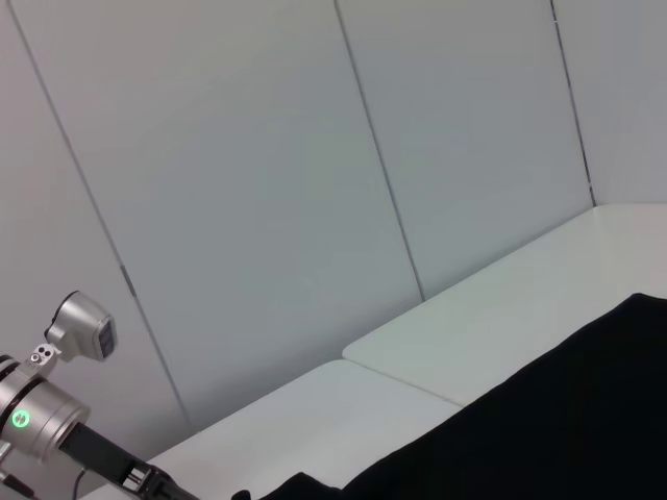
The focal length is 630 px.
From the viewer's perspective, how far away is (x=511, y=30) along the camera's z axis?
101.5 centimetres

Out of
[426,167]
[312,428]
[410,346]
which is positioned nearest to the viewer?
[312,428]

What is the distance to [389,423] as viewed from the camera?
0.675 metres

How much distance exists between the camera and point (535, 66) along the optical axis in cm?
104.6

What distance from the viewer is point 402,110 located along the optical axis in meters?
0.938

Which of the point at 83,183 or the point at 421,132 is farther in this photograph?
the point at 421,132

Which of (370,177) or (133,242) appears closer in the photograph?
(133,242)

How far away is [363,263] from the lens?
3.078ft

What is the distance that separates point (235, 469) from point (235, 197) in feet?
1.133

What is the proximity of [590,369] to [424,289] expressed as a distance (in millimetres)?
377

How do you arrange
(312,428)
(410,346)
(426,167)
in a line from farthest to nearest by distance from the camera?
1. (426,167)
2. (410,346)
3. (312,428)

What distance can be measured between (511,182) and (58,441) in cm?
79.2

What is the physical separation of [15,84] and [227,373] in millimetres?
439

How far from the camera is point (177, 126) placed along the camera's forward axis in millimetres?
797

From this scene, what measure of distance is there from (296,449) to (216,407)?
0.220m

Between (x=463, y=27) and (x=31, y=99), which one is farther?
(x=463, y=27)

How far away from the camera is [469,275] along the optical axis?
1033 millimetres

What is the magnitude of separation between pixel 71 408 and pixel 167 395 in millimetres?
325

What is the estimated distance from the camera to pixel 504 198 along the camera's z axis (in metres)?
1.050

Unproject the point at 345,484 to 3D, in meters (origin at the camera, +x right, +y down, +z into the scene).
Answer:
(0.006, 0.217, 0.594)

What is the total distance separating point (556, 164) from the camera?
3.586 ft

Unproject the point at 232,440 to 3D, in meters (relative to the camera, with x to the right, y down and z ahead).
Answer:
(-0.125, 0.221, 0.748)

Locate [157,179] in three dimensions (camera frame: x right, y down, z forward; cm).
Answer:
(-22.7, -9.1, 79.5)
